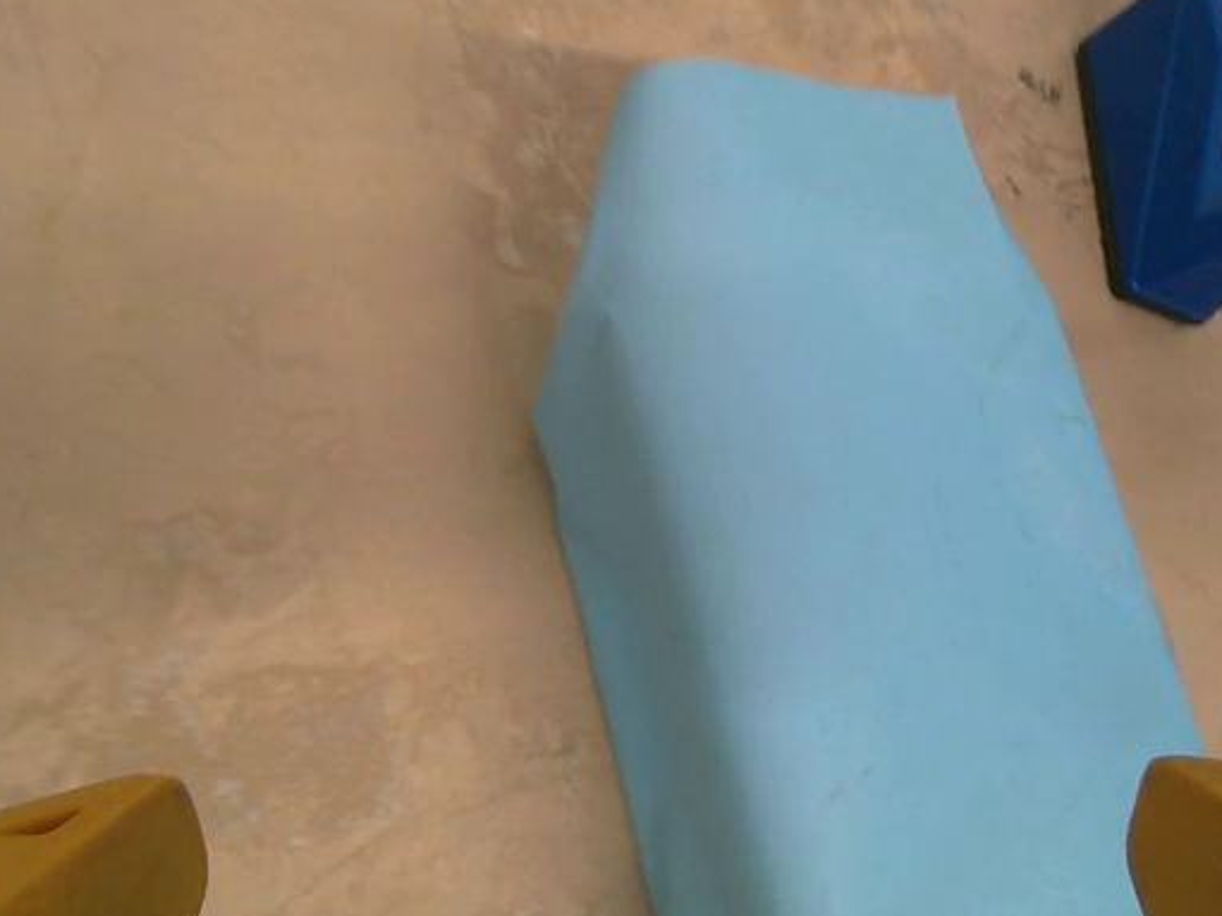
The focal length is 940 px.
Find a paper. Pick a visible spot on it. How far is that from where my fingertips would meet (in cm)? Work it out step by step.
Where the fingertips would meet: at (656, 807), depth ≈ 9.4 cm
Paper: at (874, 596), depth ≈ 21.9 cm
Ahead = object depth − fingertip depth = 21.9 − 9.4 = 12.5 cm
Right of the fingertips ≈ 5.2 cm
Down from the fingertips ≈ -0.4 cm
Total distance = √(ahead² + right² + down²) = √(12.5² + 5.2² + (-0.4)²) = 13.5 cm
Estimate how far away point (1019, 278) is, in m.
0.278
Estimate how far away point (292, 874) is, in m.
0.218
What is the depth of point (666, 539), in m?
0.214
